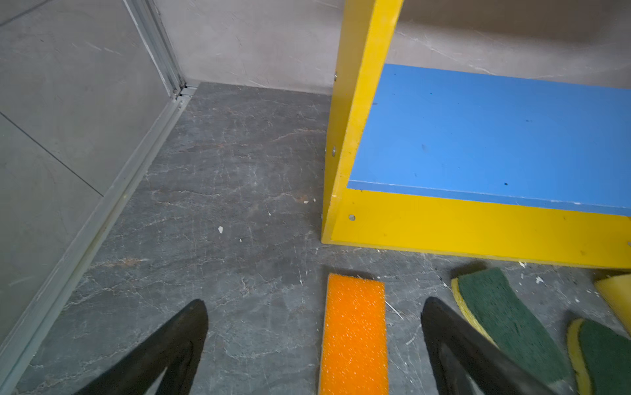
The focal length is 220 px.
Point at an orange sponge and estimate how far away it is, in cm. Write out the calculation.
Location: (353, 369)
Edge pixels: (323, 334), (385, 334)
Size in pixels = 385 - 323 = 62 px
True size: about 6.9 cm
Distance = focal length * true size / size in pixels = 220 * 6.9 / 62 = 24.5 cm
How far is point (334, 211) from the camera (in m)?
0.24
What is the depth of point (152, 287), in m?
0.27
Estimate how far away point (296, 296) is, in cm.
27.6
